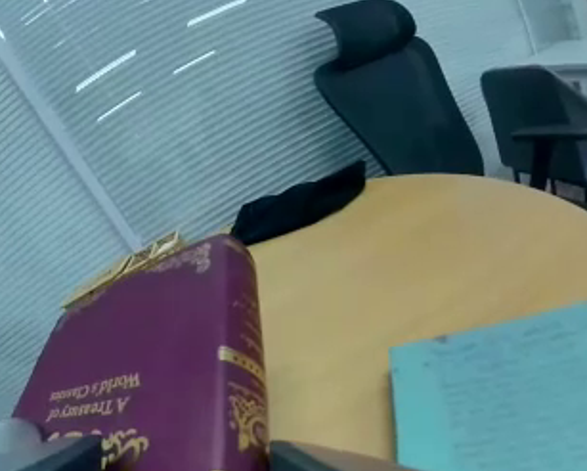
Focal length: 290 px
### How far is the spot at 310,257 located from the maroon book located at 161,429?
38.6 cm.

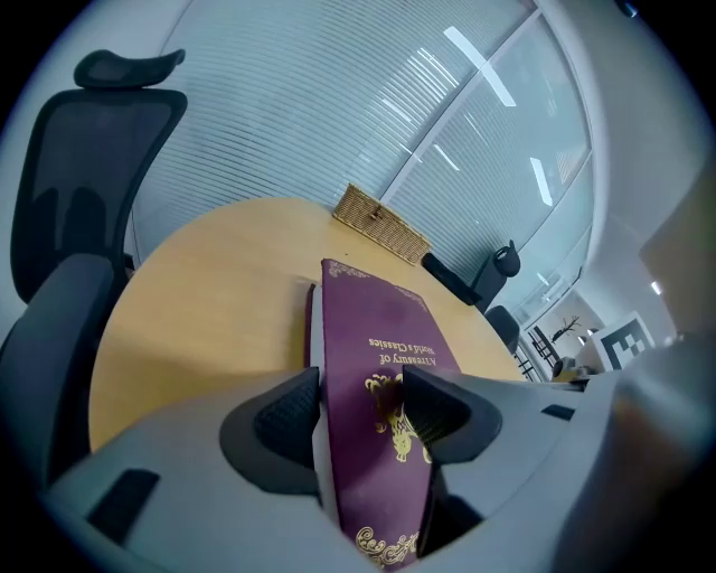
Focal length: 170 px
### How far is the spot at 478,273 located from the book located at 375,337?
92.7 cm.

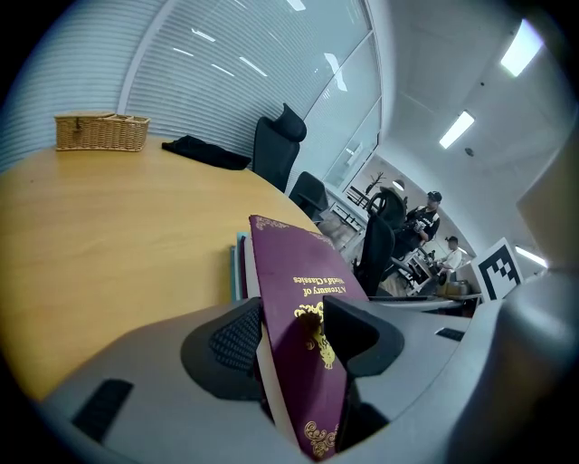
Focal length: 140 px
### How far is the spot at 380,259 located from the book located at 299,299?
57.7 cm.

